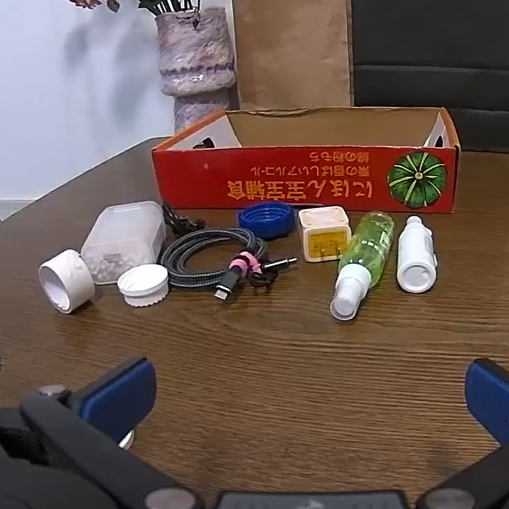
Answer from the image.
(1) Which sits in front relative to the camera, the charger or the red box?
Solution: charger
(2) How much is the width of the charger in inches?
Solution: 1.7
(3) Need depth of the green spray bottle at (363, 260) from the camera. I need it in inches.
Solution: 13.6
(4) Quick one: depth of the white bottle at (417, 260) in inches?
Solution: 13.3
